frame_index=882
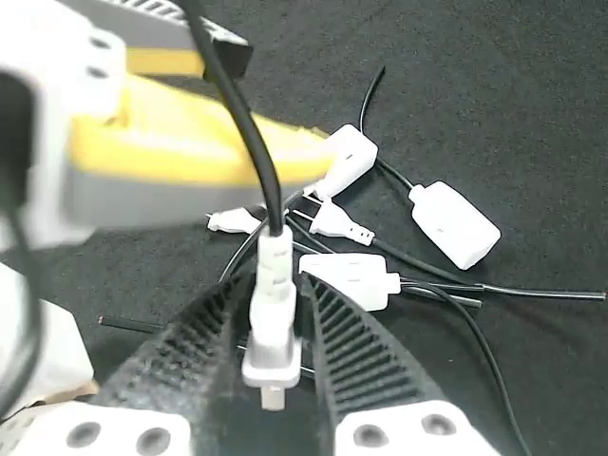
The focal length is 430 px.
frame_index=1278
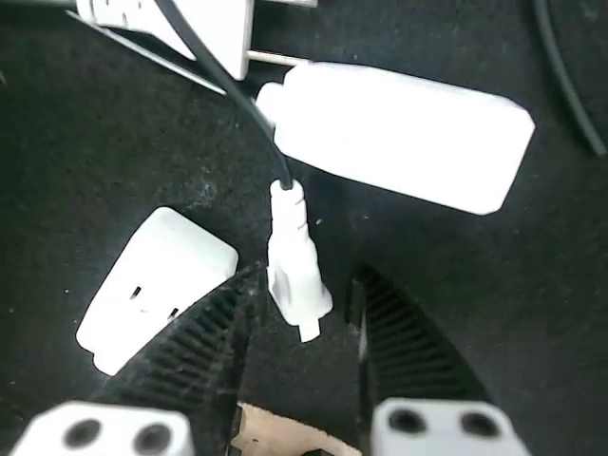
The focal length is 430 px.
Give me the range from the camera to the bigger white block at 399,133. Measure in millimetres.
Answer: 84 millimeters
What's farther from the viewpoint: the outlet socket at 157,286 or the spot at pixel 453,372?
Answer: the outlet socket at 157,286
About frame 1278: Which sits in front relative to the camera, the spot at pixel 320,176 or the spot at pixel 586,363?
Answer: the spot at pixel 320,176
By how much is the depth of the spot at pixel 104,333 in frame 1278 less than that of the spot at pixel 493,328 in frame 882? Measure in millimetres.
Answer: 121 millimeters
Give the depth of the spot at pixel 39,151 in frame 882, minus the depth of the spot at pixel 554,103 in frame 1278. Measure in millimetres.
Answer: -40 millimeters
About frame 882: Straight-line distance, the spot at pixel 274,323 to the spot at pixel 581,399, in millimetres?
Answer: 203 millimeters
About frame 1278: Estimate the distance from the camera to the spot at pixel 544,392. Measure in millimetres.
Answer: 158 millimeters
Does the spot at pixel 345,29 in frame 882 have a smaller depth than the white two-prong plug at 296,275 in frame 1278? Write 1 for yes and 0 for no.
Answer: 0
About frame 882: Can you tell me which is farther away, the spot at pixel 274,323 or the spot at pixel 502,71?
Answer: the spot at pixel 502,71
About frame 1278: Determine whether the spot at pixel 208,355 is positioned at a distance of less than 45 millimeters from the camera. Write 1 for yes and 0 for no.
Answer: 0
